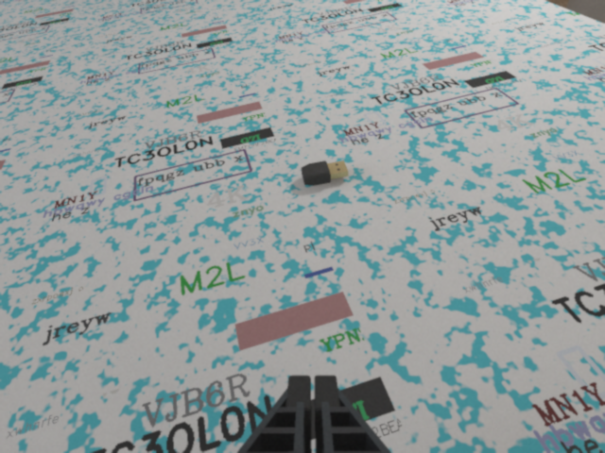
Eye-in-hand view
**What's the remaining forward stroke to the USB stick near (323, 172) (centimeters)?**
13.7

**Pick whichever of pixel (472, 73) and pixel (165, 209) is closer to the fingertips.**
pixel (165, 209)

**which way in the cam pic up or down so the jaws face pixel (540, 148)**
up

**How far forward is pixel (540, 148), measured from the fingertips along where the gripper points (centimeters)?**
15.3

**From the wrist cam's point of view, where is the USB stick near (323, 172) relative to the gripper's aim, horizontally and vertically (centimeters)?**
0.8 right, 6.6 up

